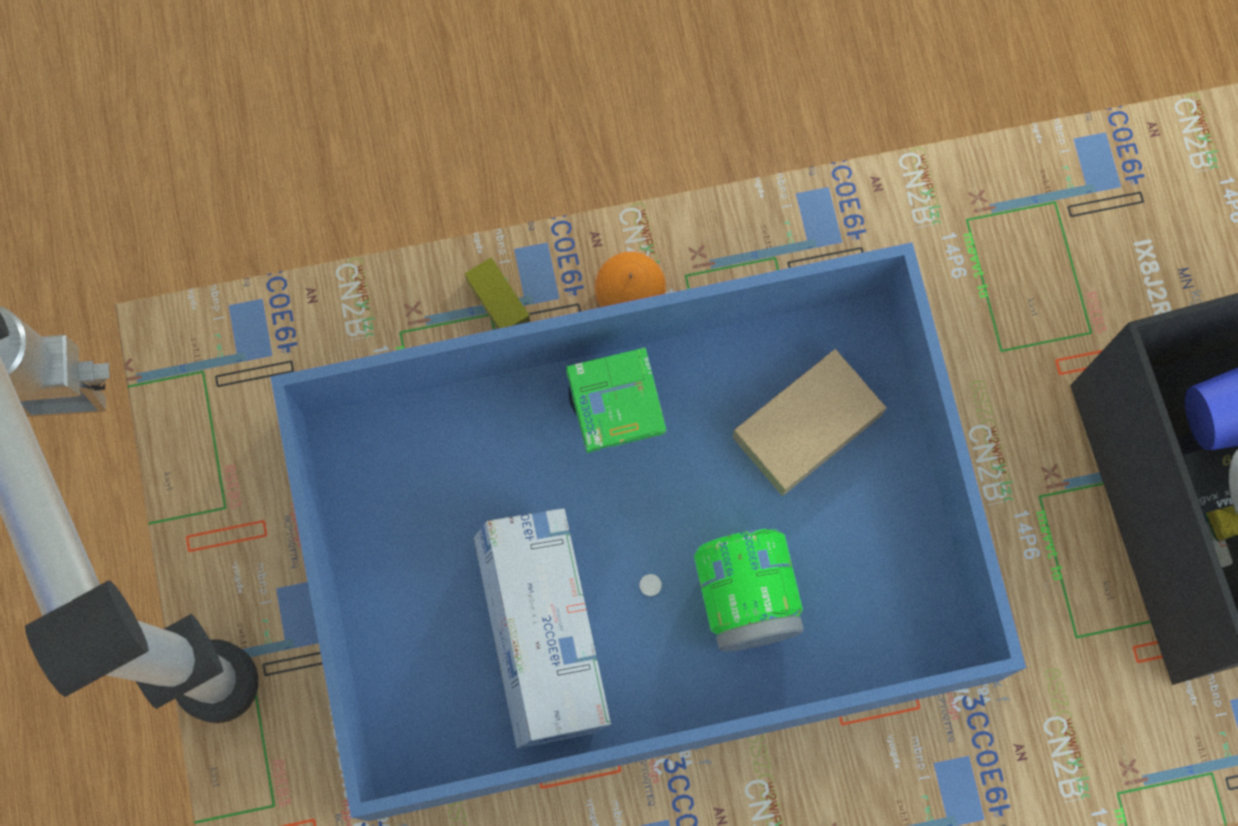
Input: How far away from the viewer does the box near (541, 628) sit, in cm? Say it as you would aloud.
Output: One hundred seventy-four centimetres.
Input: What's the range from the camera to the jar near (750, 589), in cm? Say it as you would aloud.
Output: One hundred seventy-four centimetres.
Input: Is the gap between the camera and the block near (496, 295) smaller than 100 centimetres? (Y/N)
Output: N.
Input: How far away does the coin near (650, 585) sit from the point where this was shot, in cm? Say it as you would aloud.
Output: One hundred eighty-two centimetres.
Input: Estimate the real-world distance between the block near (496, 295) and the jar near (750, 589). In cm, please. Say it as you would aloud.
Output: Thirty-eight centimetres.
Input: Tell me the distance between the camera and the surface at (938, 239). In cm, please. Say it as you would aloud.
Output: One hundred ninety-one centimetres.
